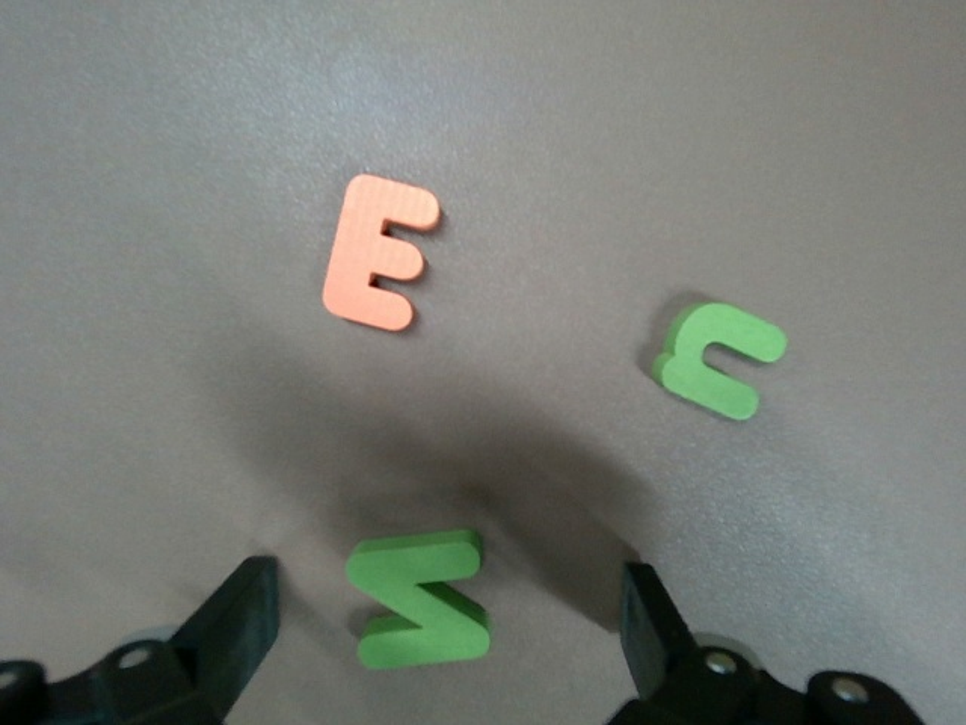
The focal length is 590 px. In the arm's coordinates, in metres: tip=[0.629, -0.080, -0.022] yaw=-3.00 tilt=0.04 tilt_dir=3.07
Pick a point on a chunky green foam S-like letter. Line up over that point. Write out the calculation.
Chunky green foam S-like letter: pixel (441, 626)
Going straight down, the gripper lands at: (451, 590)
Error right in the picture ~ -0.001 m
Error up in the picture ~ 0.003 m
Picture right, in the arm's axes = (cos(yaw), sin(yaw)) = (cos(-3.00), sin(-3.00)) = (-0.990, -0.141)
Picture up, in the arm's axes = (-sin(yaw), cos(yaw)) = (0.141, -0.990)
Move = error right * picture right + error up * picture up = -0.001 * (-0.990, -0.141) + 0.003 * (0.141, -0.990) = (0.001, -0.003) m
Target = tip + move = (0.629, -0.080) + (0.001, -0.003) = (0.630, -0.083) m
Length of the move = sqrt(0.001**2 + (-0.003)**2) = 0.003 m
Lined up before moving (within 0.02 m)? 0.003 < 0.02, so yes
